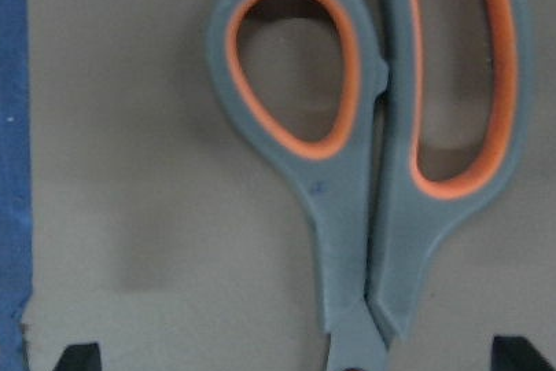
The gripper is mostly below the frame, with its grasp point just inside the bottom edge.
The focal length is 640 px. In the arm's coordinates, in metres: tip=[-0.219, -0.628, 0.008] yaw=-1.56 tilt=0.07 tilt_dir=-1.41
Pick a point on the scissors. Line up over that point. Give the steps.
Scissors: pixel (350, 234)
Going straight down, the gripper lands at: (285, 336)
Error right in the image ≈ 0.016 m
Error up in the image ≈ 0.030 m
Image right, in the arm's axes = (cos(yaw), sin(yaw)) = (cos(-1.56), sin(-1.56)) = (0.011, -1.000)
Image up, in the arm's axes = (-sin(yaw), cos(yaw)) = (1.000, 0.011)
Move = error right × image right + error up × image up = 0.016 × (0.011, -1.000) + 0.030 × (1.000, 0.011) = (0.030, -0.016) m
Target = tip + move = (-0.219, -0.628) + (0.030, -0.016) = (-0.189, -0.644) m
Length of the move = √(0.030² + (-0.016)²) = 0.034 m
Lined up before the move (within 0.02 m)? 0.034 ≥ 0.02, so no
